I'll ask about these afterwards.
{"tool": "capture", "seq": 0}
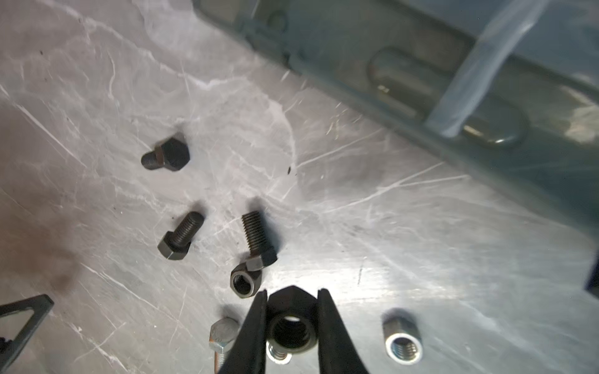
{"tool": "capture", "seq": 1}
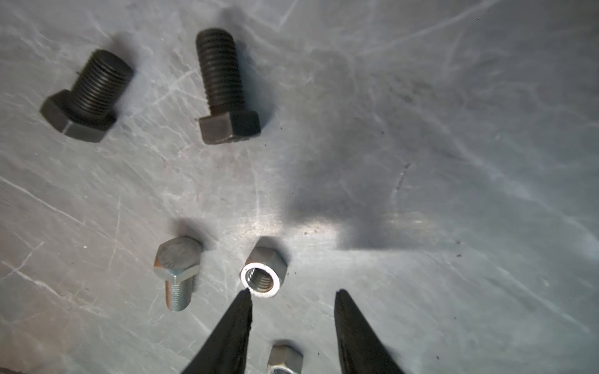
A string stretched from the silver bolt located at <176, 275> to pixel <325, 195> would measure 0.09 meters.
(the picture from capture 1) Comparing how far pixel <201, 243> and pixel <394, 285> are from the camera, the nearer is pixel <394, 285>.
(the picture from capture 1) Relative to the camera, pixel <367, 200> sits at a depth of 0.10 meters.
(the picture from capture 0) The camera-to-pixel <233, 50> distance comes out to 0.17 meters.
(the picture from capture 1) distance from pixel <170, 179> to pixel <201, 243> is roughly 0.04 meters
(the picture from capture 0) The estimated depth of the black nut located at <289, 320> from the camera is 0.09 meters.
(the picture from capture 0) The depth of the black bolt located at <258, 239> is 0.16 meters.
